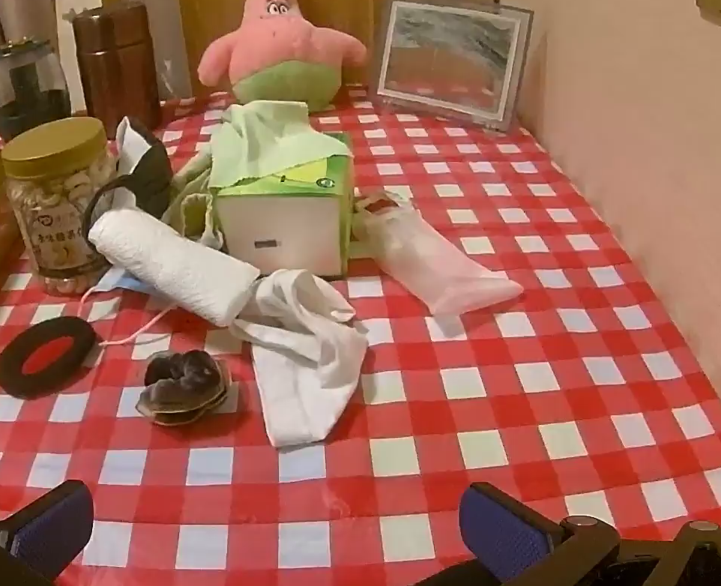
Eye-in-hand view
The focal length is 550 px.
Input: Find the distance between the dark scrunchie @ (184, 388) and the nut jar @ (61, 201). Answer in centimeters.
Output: About 20.3 cm.
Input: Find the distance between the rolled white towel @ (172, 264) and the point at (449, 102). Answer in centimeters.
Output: About 50.3 cm.
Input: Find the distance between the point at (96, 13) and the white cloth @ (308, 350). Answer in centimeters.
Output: About 60.4 cm.
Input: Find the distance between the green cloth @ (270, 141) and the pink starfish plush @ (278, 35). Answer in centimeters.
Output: About 31.1 cm.
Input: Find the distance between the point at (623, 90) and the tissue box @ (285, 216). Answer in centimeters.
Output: About 35.5 cm.
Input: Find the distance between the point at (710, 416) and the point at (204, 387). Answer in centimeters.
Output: About 34.6 cm.
